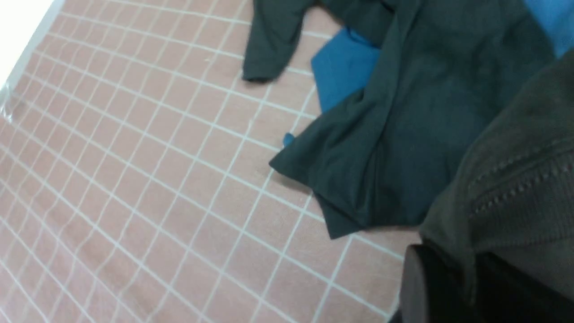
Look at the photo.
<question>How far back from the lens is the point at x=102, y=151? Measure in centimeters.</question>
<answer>51.7 cm</answer>
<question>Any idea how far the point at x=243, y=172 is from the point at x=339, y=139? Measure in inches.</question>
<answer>4.5 in</answer>
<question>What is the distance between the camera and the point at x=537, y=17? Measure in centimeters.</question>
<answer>26.3 cm</answer>
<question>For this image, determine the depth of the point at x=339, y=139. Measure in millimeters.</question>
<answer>309 mm</answer>
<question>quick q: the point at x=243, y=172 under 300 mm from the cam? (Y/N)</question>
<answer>N</answer>
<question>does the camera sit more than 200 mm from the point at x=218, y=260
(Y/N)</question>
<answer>Y</answer>
